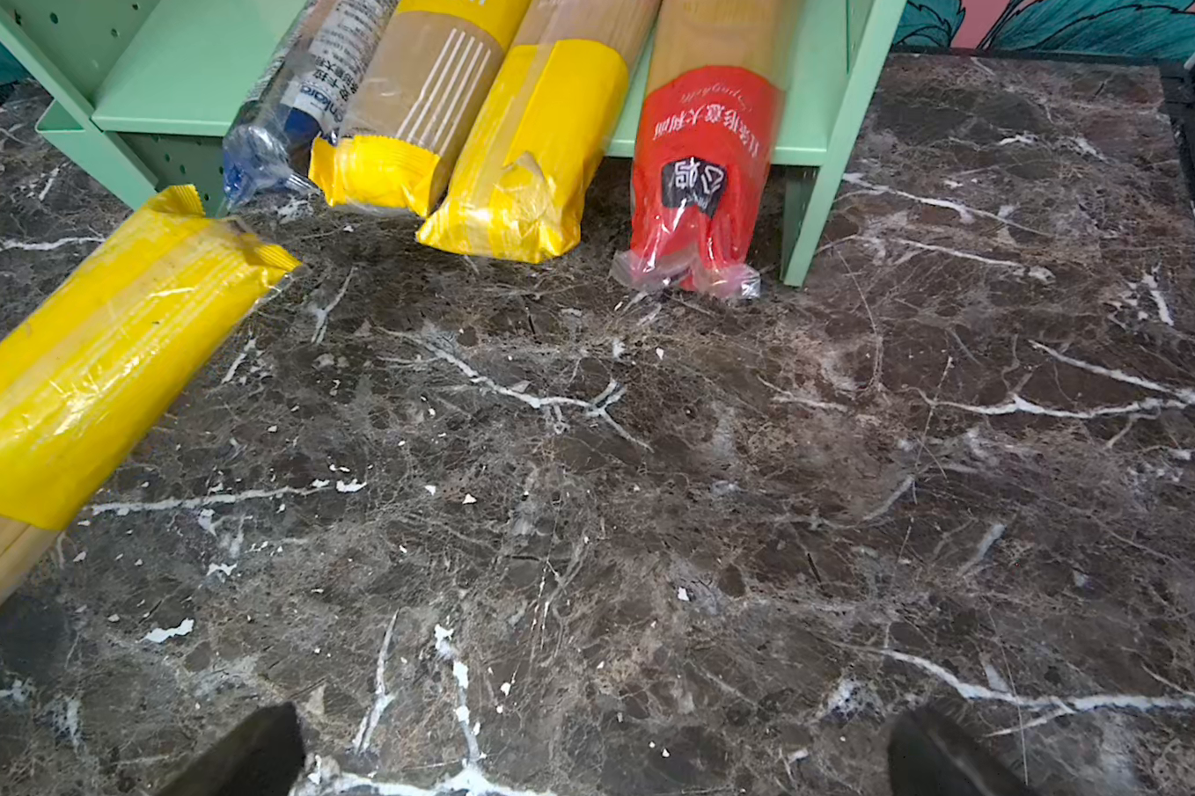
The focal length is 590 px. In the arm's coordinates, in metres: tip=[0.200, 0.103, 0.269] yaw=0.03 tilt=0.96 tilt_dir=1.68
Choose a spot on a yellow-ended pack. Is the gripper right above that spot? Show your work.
Yellow-ended pack: at (531, 157)
Where the gripper would land: (640, 739)
Error right in the image ≈ -0.038 m
Error up in the image ≈ 0.236 m
Image right, in the arm's axes = (cos(yaw), sin(yaw)) = (cos(0.03), sin(0.03)) = (1.000, 0.030)
Image up, in the arm's axes = (-sin(yaw), cos(yaw)) = (-0.030, 1.000)
Move = error right × image right + error up × image up = -0.038 × (1.000, 0.030) + 0.236 × (-0.030, 1.000) = (-0.045, 0.235) m
Target = tip + move = (0.200, 0.103) + (-0.045, 0.235) = (0.155, 0.338) m
Length of the move = √((-0.045)² + 0.235²) = 0.239 m
Lined up (within 0.02 m)? 0.239 ≥ 0.02, so no
